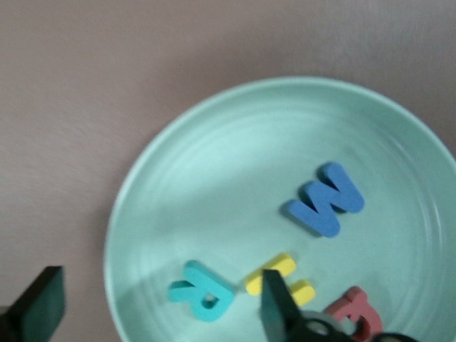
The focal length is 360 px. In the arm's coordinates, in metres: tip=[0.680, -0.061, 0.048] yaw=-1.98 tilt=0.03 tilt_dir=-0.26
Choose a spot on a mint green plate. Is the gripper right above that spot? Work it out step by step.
Mint green plate: pixel (206, 189)
Going straight down, the gripper lands at: (168, 255)
Error right in the picture ≈ 0.023 m
Error up in the picture ≈ 0.038 m
Picture right, in the arm's axes = (cos(yaw), sin(yaw)) = (cos(-1.98), sin(-1.98)) = (-0.398, -0.917)
Picture up, in the arm's axes = (-sin(yaw), cos(yaw)) = (0.917, -0.398)
Move = error right × picture right + error up × picture up = 0.023 × (-0.398, -0.917) + 0.038 × (0.917, -0.398) = (0.026, -0.036) m
Goal = tip + move = (0.680, -0.061) + (0.026, -0.036) = (0.706, -0.097) m
Length of the move = √(0.026² + (-0.036)²) = 0.044 m
Lined up (within 0.02 m)? 0.044 ≥ 0.02, so no
